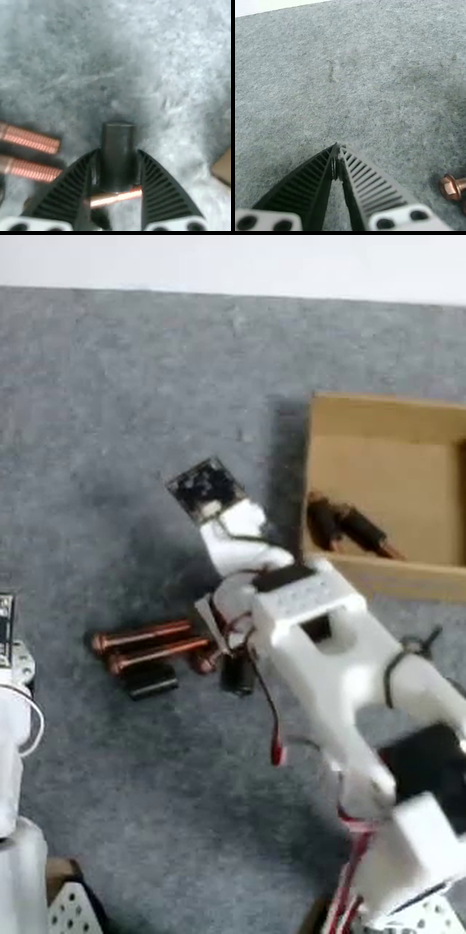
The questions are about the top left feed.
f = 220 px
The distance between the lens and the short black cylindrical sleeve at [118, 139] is 114 mm.
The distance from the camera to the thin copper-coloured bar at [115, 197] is 131 mm.
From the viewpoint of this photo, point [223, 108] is 134 mm away.
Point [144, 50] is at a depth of 131 mm.
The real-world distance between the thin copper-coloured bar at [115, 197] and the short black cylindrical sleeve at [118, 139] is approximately 40 mm.
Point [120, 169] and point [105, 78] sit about 54 mm from each other.
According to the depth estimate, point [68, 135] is 133 mm from the camera.
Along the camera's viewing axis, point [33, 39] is 130 mm out.
